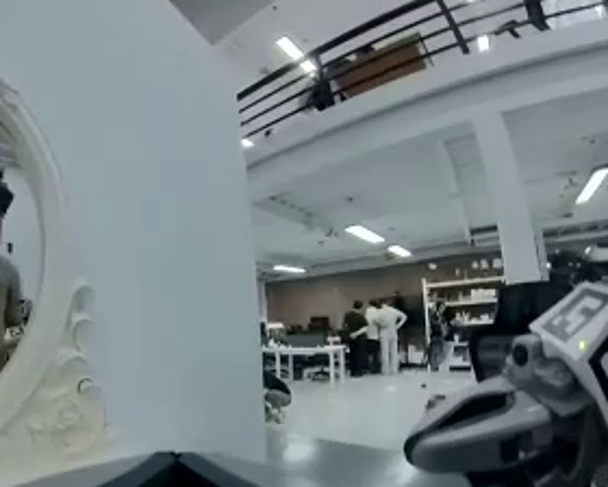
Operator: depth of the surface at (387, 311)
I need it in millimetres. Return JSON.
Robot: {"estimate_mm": 6216}
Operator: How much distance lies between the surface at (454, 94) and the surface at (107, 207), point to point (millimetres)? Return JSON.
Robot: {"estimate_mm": 2869}
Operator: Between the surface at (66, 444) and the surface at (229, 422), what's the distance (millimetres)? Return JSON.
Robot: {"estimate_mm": 488}
